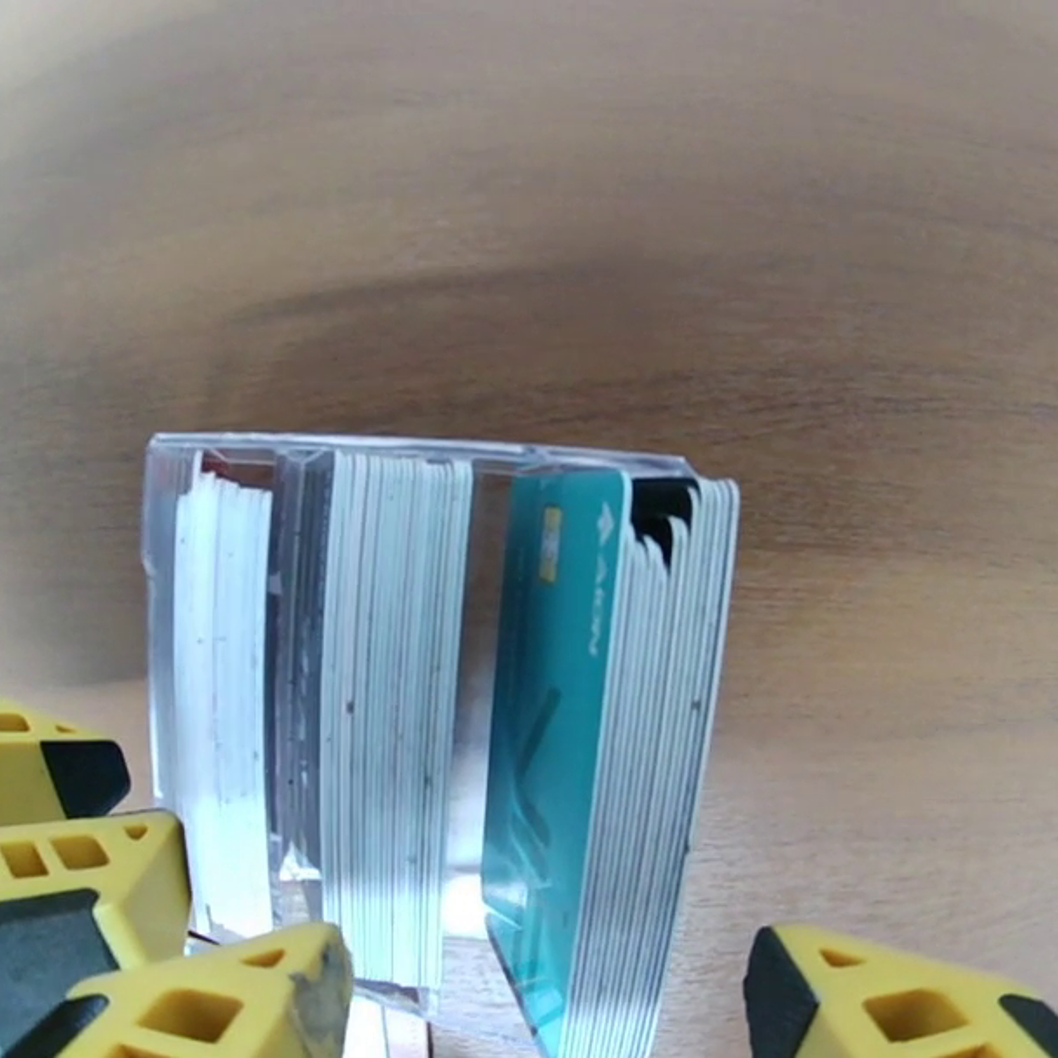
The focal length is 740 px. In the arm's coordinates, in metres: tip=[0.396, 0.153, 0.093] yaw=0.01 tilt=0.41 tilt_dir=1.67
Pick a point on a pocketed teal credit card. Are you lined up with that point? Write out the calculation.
Pocketed teal credit card: at (571, 519)
Where the gripper would land: (592, 925)
Gap right in the picture ~ -0.003 m
Gap up in the picture ~ 0.056 m
Picture right, in the arm's axes = (cos(yaw), sin(yaw)) = (cos(0.01), sin(0.01)) = (1.000, 0.010)
Picture up, in the arm's axes = (-sin(yaw), cos(yaw)) = (-0.010, 1.000)
Move = gap right * picture right + gap up * picture up = -0.003 * (1.000, 0.010) + 0.056 * (-0.010, 1.000) = (-0.004, 0.056) m
Goal = tip + move = (0.396, 0.153) + (-0.004, 0.056) = (0.392, 0.209) m
Distance to move = sqrt((-0.004)**2 + 0.056**2) = 0.056 m
Lined up (within 0.02 m)? 0.056 >= 0.02, so no
